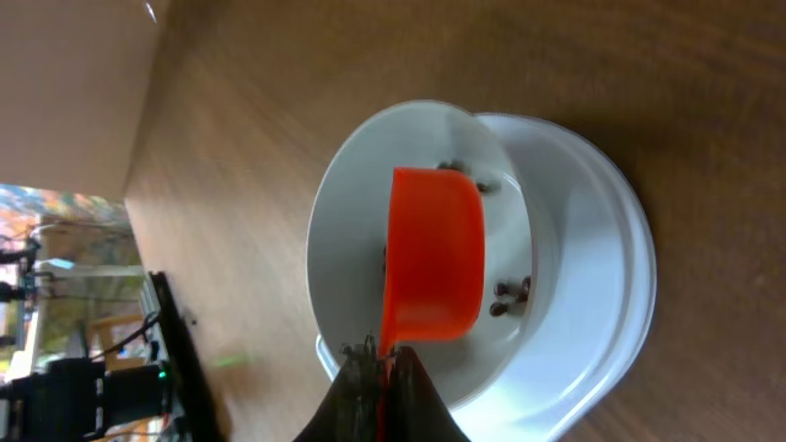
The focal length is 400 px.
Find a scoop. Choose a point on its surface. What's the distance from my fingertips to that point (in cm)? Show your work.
Where the fingertips would meet: pixel (388, 366), depth ≈ 9.5 cm
Scoop: pixel (435, 216), depth ≈ 11.3 cm
Ahead = object depth - fingertip depth = 11.3 - 9.5 = 1.8 cm
Right of the fingertips ≈ 1.3 cm
Down from the fingertips ≈ -3.6 cm
Distance = sqrt(ahead^2 + right^2 + down^2) = sqrt(1.8^2 + 1.3^2 + (-3.6)^2) = 4.2 cm
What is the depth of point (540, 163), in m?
0.16
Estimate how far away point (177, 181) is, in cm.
61.6
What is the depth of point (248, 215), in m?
0.43
